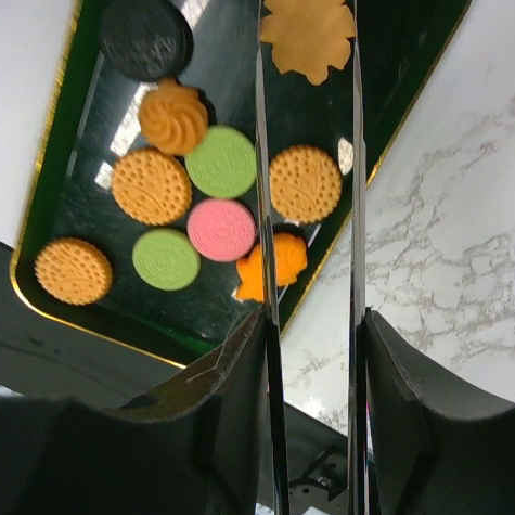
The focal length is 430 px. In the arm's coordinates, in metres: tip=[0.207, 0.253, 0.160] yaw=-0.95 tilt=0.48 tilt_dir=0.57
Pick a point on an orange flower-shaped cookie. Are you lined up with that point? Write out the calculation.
Orange flower-shaped cookie: pixel (307, 38)
Going straight down, the gripper lands at: (312, 214)
Error right in the image: about 0.000 m
Error up in the image: about 0.097 m
Image right, in the arm's axes = (cos(yaw), sin(yaw)) = (cos(-0.95), sin(-0.95)) = (0.582, -0.813)
Image up, in the arm's axes = (-sin(yaw), cos(yaw)) = (0.813, 0.582)
Move = error right * image right + error up * image up = 0.000 * (0.582, -0.813) + 0.097 * (0.813, 0.582) = (0.079, 0.056) m
Goal = tip + move = (0.207, 0.253) + (0.079, 0.056) = (0.286, 0.309) m
Length of the move = sqrt(0.079^2 + 0.056^2) = 0.097 m
Lined up (within 0.02 m)? 0.097 >= 0.02, so no
